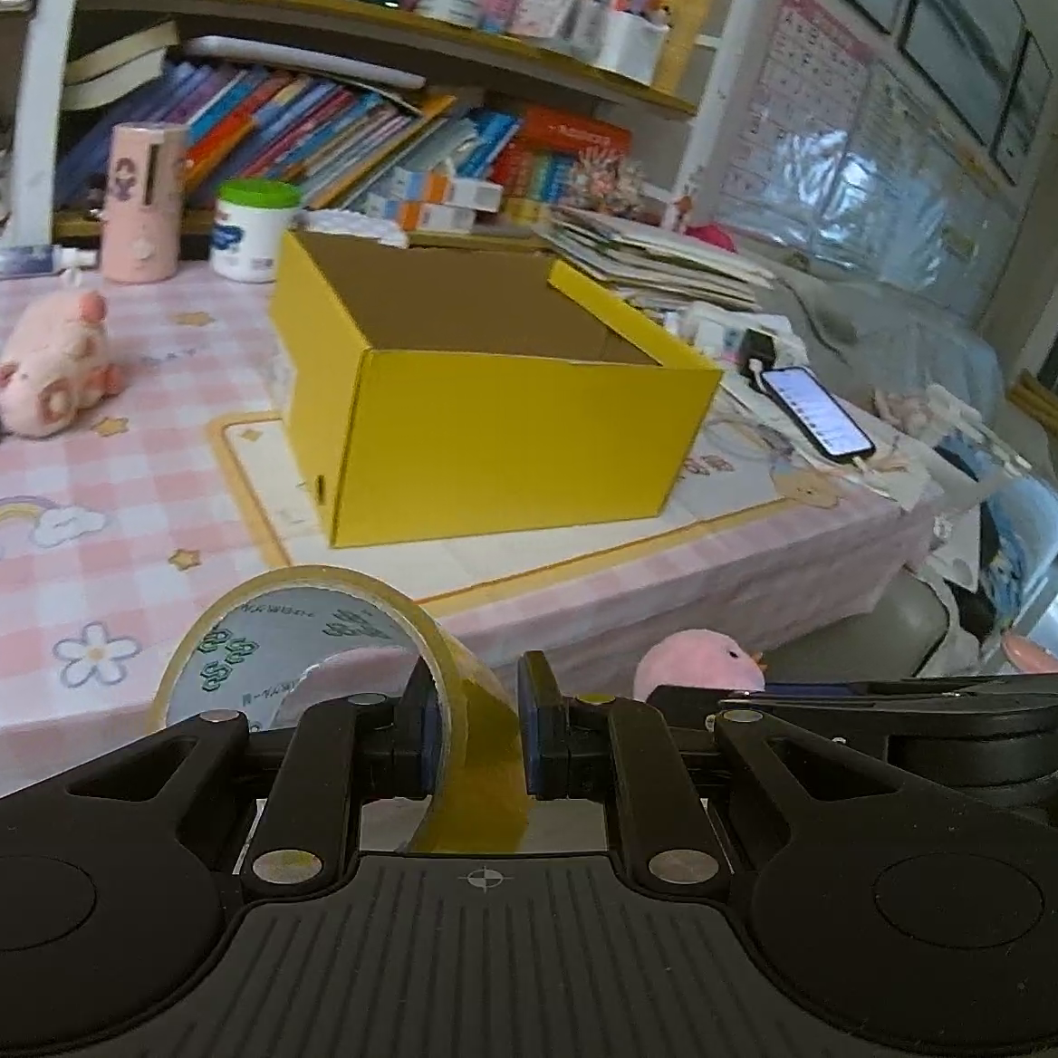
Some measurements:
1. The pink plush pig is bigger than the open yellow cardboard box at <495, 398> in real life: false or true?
False
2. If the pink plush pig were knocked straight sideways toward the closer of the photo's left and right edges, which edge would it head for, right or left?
Left
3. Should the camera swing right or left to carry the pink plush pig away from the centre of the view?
Right
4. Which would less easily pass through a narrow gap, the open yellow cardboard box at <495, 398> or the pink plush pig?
The open yellow cardboard box
